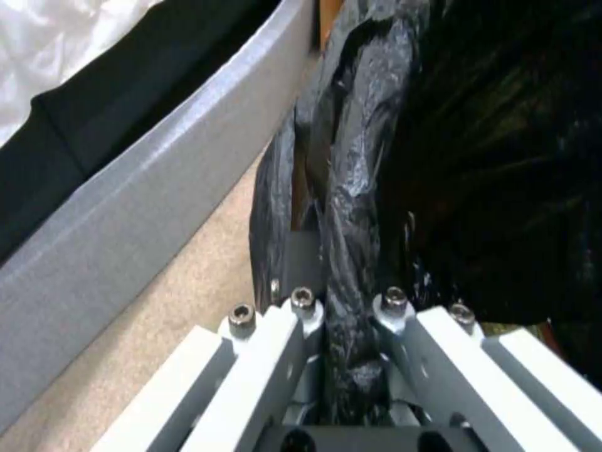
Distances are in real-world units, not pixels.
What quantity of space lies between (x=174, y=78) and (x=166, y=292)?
285 mm

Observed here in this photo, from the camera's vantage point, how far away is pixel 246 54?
628 mm

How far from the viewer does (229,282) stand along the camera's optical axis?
0.56 metres

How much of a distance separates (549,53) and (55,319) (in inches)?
23.63

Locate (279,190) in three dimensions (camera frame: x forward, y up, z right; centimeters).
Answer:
(13.8, 1.2, -0.9)

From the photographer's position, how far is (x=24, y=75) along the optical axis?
1.054 ft

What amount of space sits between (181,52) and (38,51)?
22.5cm

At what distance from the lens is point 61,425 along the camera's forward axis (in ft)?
1.49

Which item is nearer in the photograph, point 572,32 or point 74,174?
point 572,32

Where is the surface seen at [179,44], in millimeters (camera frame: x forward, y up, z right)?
(513, 228, -203)

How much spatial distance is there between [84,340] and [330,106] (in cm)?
55.7

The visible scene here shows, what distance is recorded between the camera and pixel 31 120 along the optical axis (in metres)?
0.37

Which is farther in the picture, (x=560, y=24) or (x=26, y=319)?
(x=26, y=319)

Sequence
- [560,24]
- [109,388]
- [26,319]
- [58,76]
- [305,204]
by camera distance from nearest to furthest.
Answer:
[305,204]
[560,24]
[58,76]
[26,319]
[109,388]

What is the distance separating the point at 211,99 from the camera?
562 millimetres

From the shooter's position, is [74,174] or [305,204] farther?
[74,174]

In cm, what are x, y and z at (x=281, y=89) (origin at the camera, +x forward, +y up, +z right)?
(75.3, 25.1, -4.5)

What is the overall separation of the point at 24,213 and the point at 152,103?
0.683ft

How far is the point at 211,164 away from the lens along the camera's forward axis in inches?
23.51

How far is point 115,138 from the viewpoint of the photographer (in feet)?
1.53

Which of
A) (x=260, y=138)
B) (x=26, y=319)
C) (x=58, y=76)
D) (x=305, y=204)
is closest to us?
(x=305, y=204)

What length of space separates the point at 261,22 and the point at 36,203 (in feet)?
1.63

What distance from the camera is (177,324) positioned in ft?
1.73
